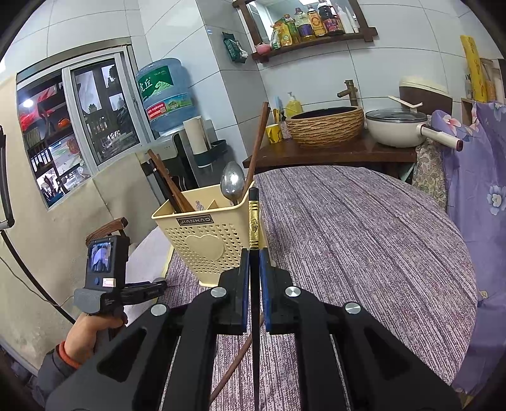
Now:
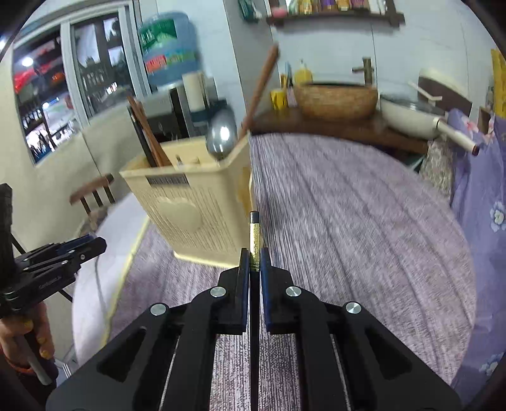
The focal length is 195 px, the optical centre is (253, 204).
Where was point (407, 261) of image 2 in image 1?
[402, 260]
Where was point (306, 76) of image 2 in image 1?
[296, 107]
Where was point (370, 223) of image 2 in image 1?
[366, 235]
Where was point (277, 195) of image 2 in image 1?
[283, 224]
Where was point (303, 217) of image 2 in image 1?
[307, 239]
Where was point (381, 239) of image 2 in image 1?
[377, 246]
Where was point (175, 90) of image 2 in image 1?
[178, 135]
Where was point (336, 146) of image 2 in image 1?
[330, 172]
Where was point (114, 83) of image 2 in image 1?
[117, 129]
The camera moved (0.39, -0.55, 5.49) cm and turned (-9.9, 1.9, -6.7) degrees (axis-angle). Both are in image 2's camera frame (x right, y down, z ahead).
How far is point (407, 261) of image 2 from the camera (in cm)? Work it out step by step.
Same point in image 1: (402, 260)
Lens distortion: too large to triangulate
Depth: about 19.5 cm
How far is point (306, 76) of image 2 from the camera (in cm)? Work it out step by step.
Same point in image 1: (296, 107)
Lens distortion: too large to triangulate
Depth: about 87.8 cm
